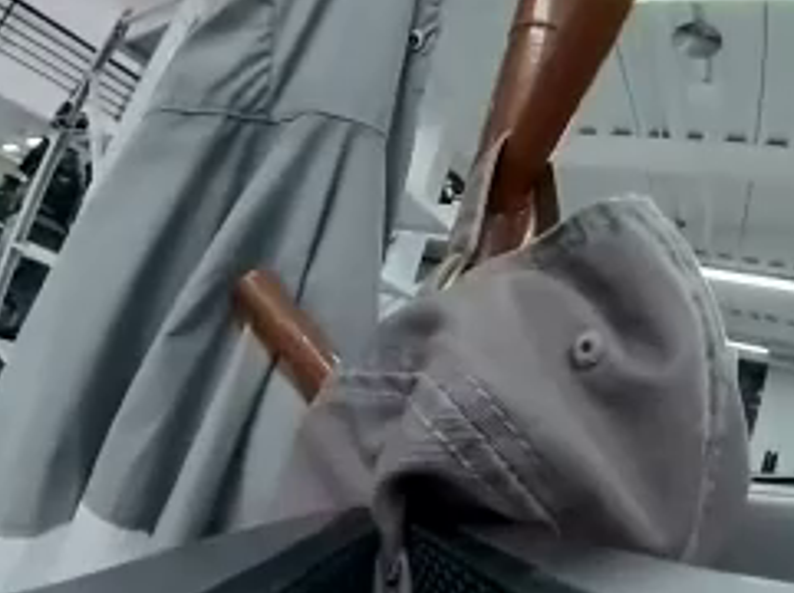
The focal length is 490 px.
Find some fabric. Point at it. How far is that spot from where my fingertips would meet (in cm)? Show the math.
Where the fingertips would meet: at (420, 486), depth ≈ 11.0 cm
Fabric: at (133, 406), depth ≈ 17.3 cm
Forward = object depth − fingertip depth = 17.3 − 11.0 = 6.3 cm
Right of the fingertips ≈ -10.4 cm
Down from the fingertips ≈ 0.3 cm
Straight-line distance = √(forward² + right² + down²) = √(6.3² + (-10.4)² + 0.3²) = 12.2 cm
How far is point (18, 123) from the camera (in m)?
4.787
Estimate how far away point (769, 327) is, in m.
4.808
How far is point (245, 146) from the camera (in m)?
0.205
